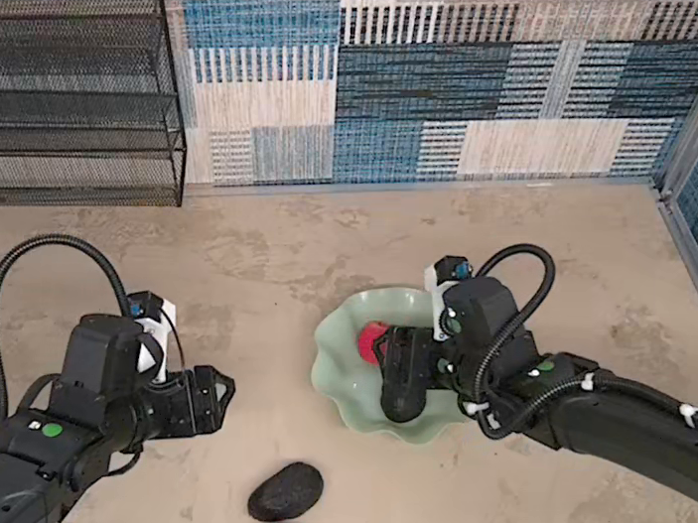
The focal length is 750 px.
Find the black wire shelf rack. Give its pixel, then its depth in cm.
(26, 94), 112.2 cm
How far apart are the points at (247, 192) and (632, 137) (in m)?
0.632
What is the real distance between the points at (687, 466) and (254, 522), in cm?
49.0
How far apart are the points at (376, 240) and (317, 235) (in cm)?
9.3
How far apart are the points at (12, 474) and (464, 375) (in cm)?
43.7
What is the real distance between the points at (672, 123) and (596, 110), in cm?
13.0
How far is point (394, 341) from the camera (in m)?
0.828
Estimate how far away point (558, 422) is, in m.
0.638
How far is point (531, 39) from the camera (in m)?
1.075
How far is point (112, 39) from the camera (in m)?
1.054
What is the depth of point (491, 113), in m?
1.180
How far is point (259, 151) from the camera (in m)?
1.219
